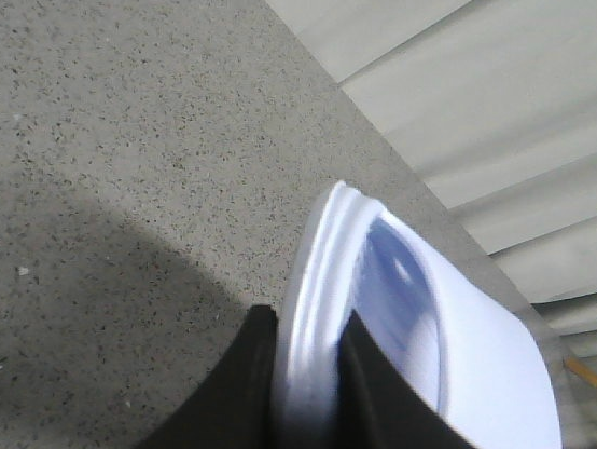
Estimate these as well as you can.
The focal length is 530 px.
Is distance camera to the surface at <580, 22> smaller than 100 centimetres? yes
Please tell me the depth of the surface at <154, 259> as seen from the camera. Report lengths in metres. about 0.30 metres
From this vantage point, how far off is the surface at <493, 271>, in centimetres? about 79 centimetres
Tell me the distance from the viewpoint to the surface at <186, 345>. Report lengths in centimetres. about 30 centimetres
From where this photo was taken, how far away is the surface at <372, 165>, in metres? about 0.57 metres
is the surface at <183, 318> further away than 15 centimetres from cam yes
